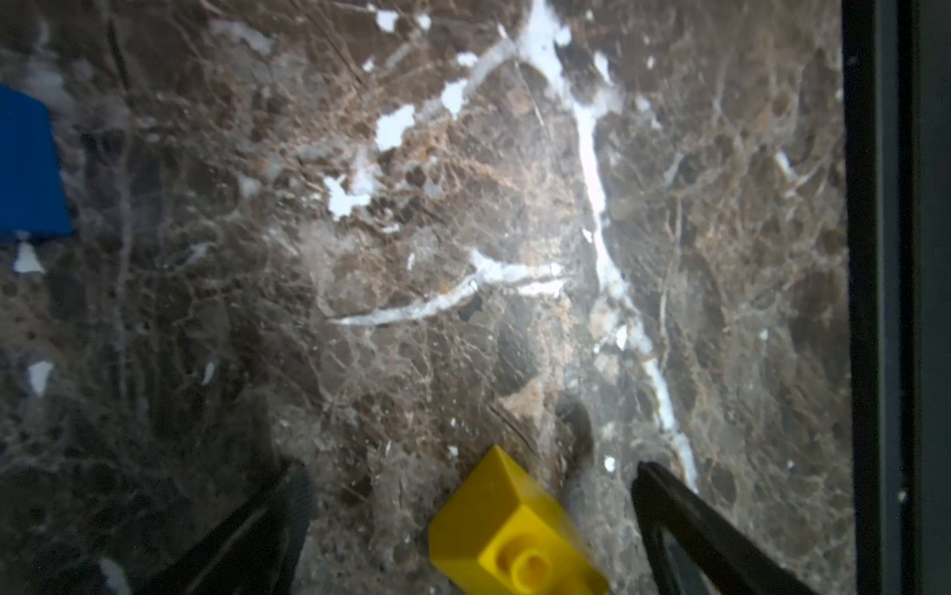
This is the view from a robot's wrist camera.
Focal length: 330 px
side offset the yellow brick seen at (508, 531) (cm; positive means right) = 1
